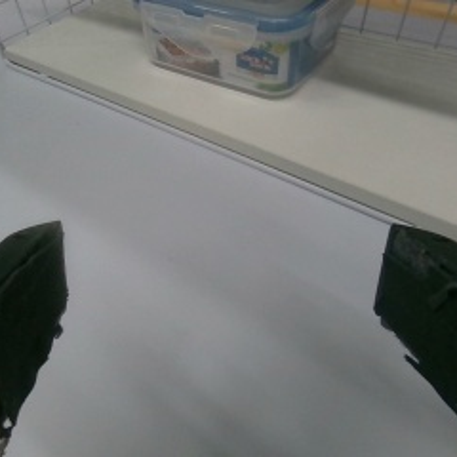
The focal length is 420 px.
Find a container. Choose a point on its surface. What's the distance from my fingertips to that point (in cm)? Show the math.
Where the fingertips would meet: pixel (213, 252), depth ≈ 11.2 cm
Container: pixel (256, 52), depth ≈ 23.4 cm
Ahead = object depth − fingertip depth = 23.4 − 11.2 = 12.2 cm
Right of the fingertips ≈ 3.4 cm
Down from the fingertips ≈ -10.6 cm
Total distance = √(ahead² + right² + down²) = √(12.2² + 3.4² + (-10.6)²) = 16.5 cm
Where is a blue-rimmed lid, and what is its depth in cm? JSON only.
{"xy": [271, 23], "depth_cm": 21.4}
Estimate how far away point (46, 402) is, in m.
0.154
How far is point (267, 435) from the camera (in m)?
0.140
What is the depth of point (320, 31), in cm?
24.0
